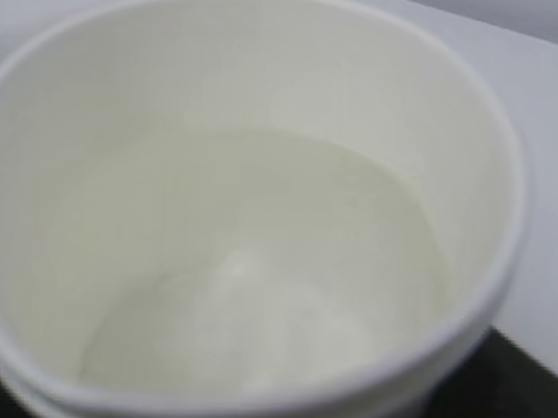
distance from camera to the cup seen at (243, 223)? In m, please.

~0.136m

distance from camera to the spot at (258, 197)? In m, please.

~0.131m

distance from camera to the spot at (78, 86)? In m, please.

~0.097m

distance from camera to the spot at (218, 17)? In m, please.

~0.105m

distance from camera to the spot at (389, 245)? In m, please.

~0.120m

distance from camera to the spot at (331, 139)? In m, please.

~0.119m

